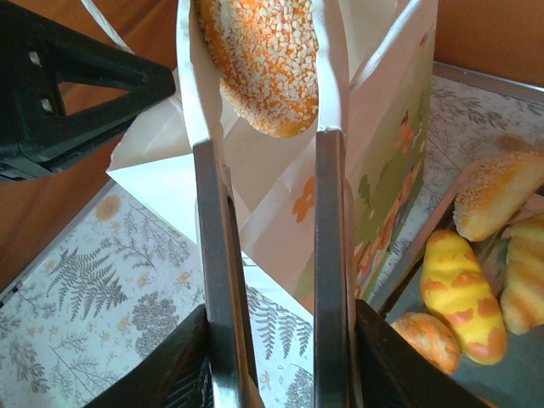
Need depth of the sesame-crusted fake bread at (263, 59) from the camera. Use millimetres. about 114 mm
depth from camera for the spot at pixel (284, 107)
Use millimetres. about 118 mm
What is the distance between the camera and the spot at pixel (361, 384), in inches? about 3.0 in
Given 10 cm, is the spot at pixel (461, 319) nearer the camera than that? no
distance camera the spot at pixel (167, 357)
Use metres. about 0.062 m
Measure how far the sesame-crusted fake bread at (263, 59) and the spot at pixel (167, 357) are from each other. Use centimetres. about 9.6 cm
